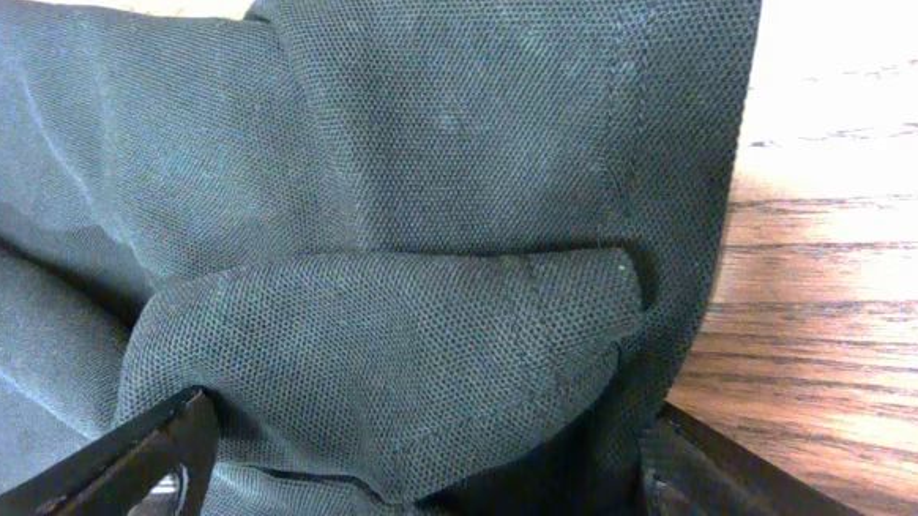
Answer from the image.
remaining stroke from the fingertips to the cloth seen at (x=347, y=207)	24 millimetres
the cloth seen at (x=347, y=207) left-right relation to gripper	Left
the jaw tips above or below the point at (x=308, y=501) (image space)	Above
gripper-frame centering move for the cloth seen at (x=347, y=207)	Left 14 millimetres and up 32 millimetres
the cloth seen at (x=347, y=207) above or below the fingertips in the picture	Above
